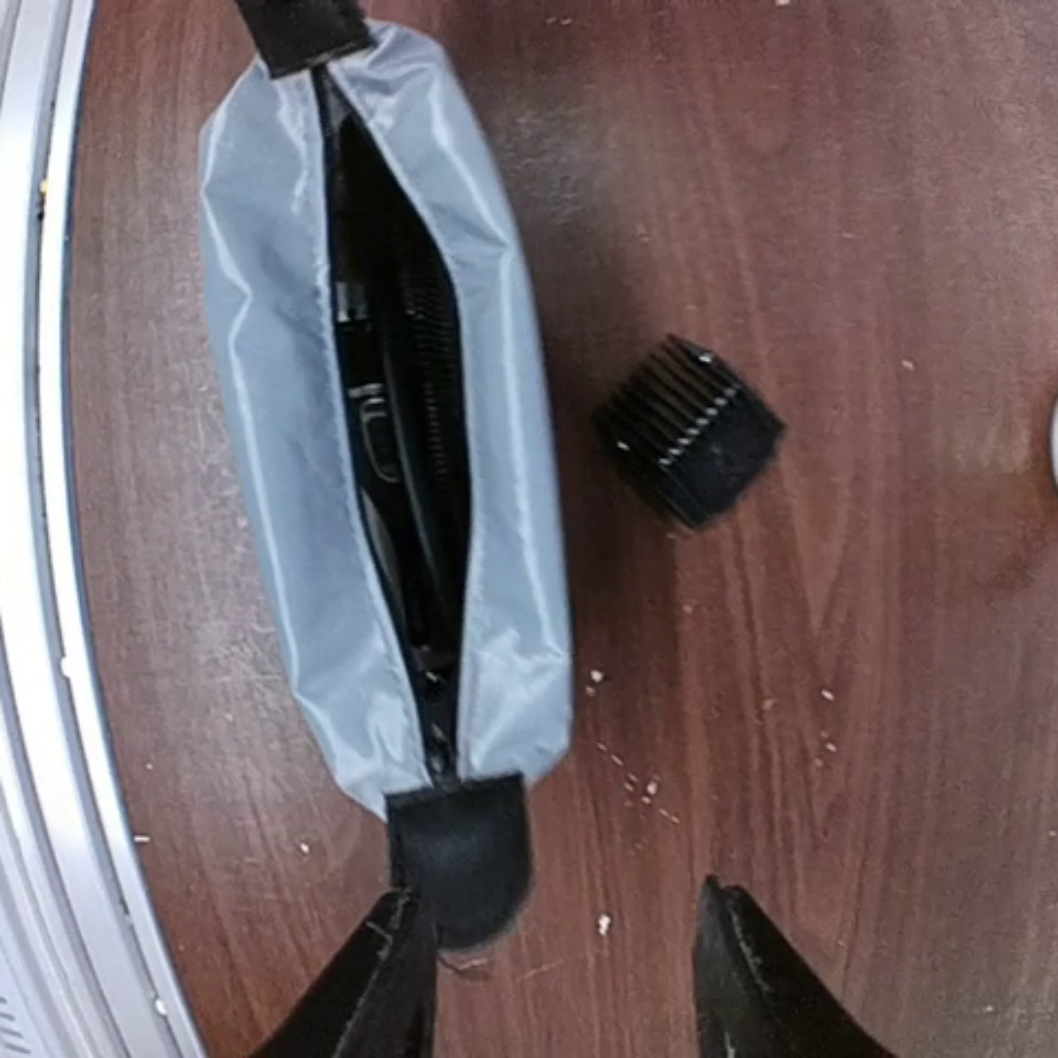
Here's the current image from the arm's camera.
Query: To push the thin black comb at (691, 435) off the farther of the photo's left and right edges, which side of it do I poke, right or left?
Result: Right
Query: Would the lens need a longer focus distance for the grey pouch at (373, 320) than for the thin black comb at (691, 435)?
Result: No
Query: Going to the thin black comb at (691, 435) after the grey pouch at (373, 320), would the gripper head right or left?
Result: Right
